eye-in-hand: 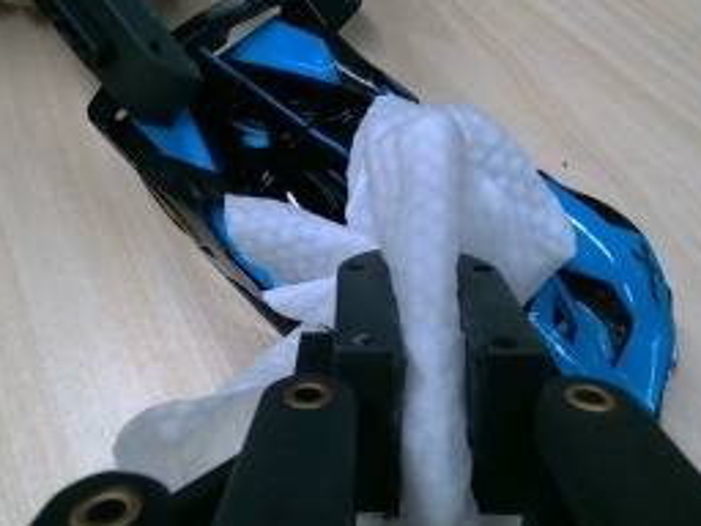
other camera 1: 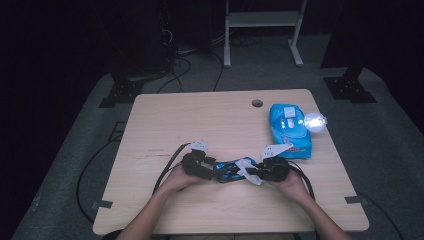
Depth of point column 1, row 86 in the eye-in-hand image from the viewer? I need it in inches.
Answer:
8.2 inches.
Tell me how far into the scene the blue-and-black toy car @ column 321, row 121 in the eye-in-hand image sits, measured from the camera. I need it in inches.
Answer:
The blue-and-black toy car @ column 321, row 121 in the eye-in-hand image sits about 5.8 inches away.
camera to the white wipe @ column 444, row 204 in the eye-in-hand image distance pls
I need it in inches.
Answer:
Depth: 3.6 inches.
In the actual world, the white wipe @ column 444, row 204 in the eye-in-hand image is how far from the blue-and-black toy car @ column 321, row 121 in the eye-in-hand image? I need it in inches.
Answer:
Close to 2.6 inches.
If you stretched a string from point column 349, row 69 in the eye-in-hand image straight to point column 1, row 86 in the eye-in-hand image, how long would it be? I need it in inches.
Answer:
Somewhere around 5.3 inches.
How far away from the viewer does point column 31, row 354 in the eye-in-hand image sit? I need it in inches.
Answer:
Depth: 5.9 inches.
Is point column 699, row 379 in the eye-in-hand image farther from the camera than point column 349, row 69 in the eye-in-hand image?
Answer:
No.
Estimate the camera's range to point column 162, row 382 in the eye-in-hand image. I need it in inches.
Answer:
Its depth is about 5.6 inches.
